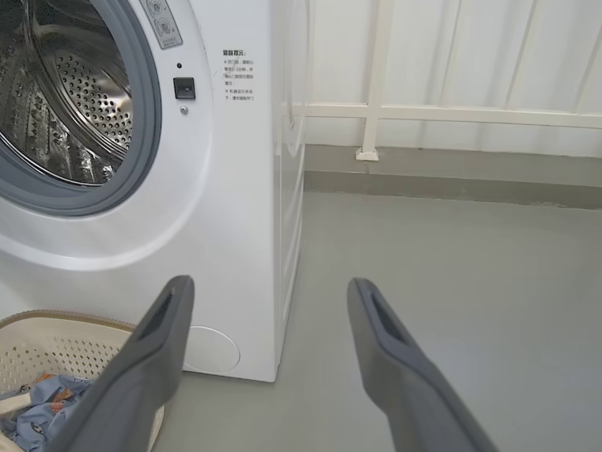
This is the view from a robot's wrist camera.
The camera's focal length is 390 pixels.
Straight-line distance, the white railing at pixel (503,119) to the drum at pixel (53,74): 111 centimetres.
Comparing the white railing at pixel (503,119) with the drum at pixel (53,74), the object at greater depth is the white railing.
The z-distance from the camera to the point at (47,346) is 57 centimetres.
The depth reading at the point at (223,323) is 53 centimetres.
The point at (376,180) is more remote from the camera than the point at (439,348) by 48 centimetres.
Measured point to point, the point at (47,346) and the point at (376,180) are 92 centimetres apart.
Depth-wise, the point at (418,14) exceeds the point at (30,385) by 52 centimetres.
